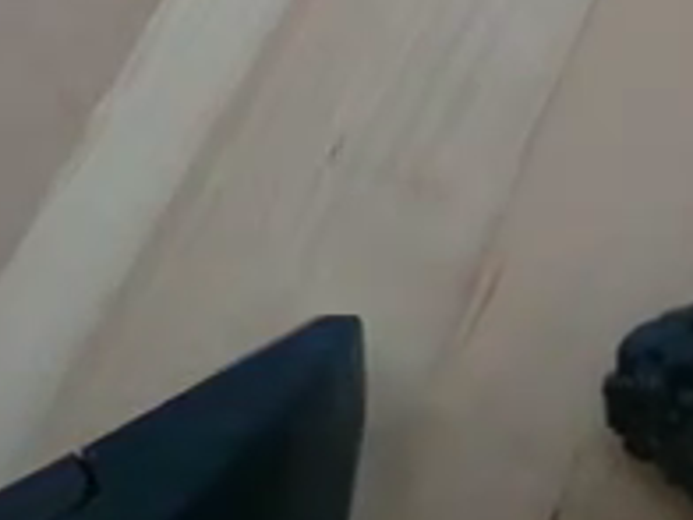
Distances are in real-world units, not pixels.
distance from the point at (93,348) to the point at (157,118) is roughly 0.027 metres
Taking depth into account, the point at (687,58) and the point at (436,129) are 0.030 metres apart.
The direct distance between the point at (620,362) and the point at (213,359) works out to 0.043 metres.
